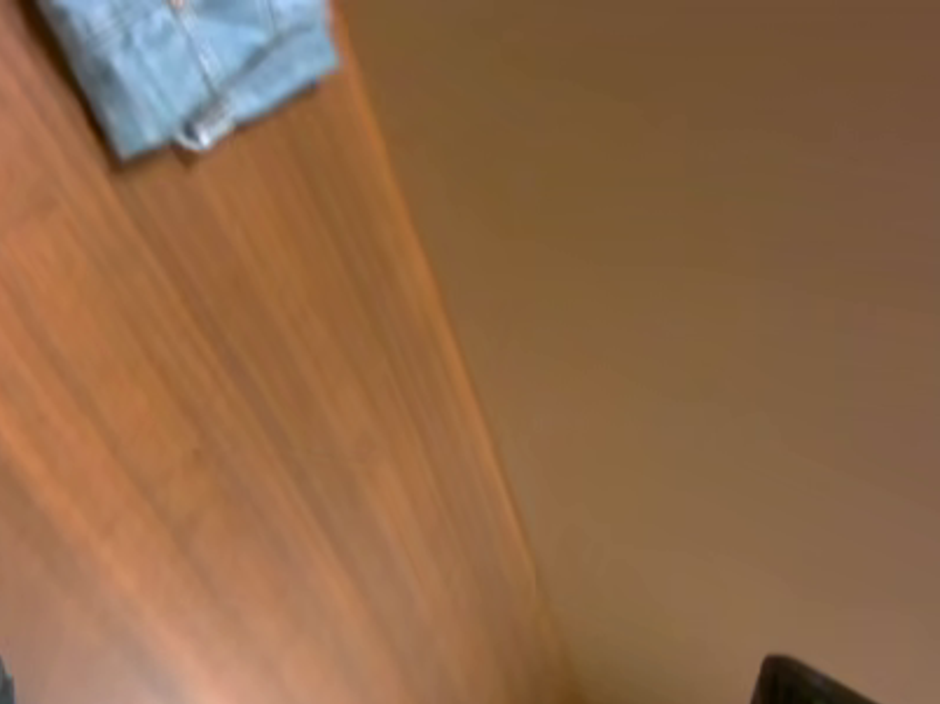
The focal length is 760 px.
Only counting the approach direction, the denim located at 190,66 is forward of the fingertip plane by 36.5 centimetres.
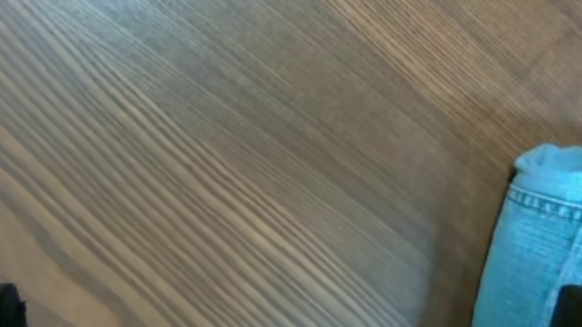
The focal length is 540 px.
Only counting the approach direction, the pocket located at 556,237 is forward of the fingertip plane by 17.9 centimetres.
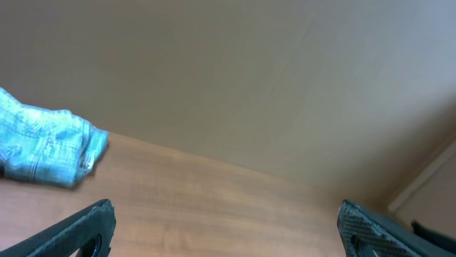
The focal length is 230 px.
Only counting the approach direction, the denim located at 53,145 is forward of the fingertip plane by 27.3 centimetres.
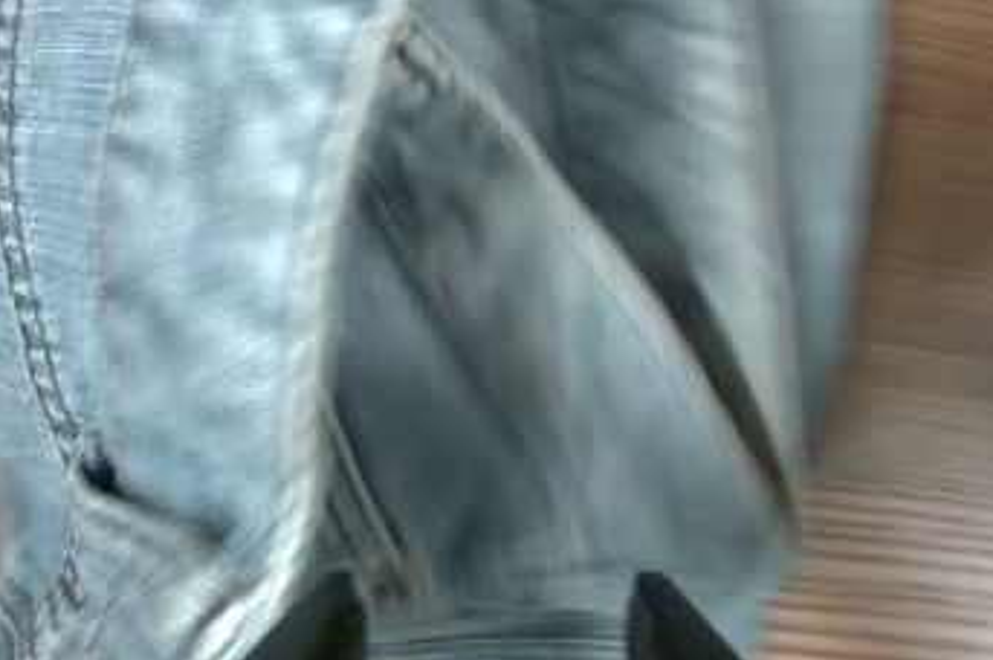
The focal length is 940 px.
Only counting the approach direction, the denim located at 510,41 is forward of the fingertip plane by 17.6 centimetres.
